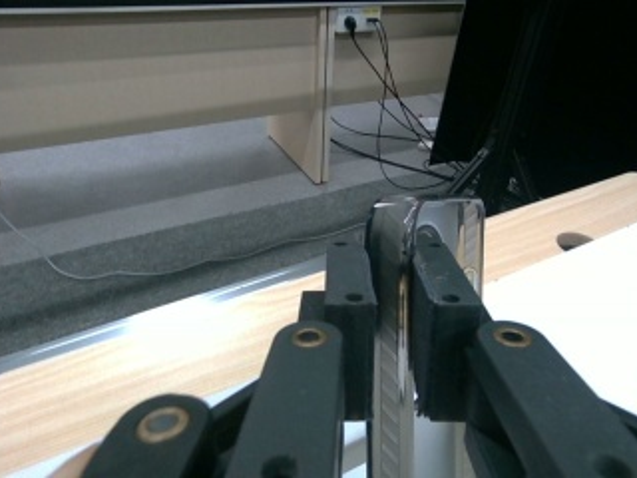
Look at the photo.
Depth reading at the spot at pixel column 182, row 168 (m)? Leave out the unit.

1.93

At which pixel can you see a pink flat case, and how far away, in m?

Can't see any pink flat case

